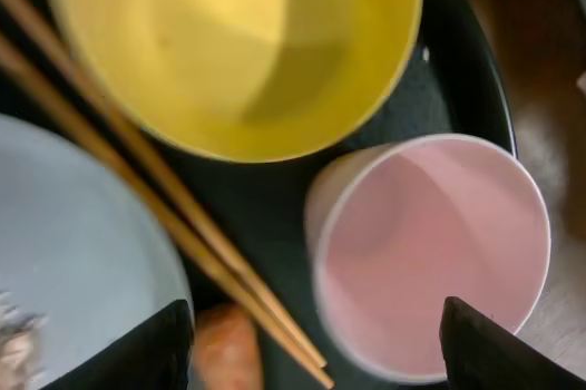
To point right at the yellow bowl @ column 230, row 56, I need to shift 0.040 meters to the left and 0.055 meters up.
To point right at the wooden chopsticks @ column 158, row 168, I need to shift 0.073 meters to the left and 0.008 meters up.
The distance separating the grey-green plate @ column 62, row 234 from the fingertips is 0.134 meters.
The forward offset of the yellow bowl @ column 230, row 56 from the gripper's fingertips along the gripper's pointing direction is 0.105 meters.
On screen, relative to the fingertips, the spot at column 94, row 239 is higher.
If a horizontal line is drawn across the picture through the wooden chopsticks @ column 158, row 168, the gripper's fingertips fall below it.
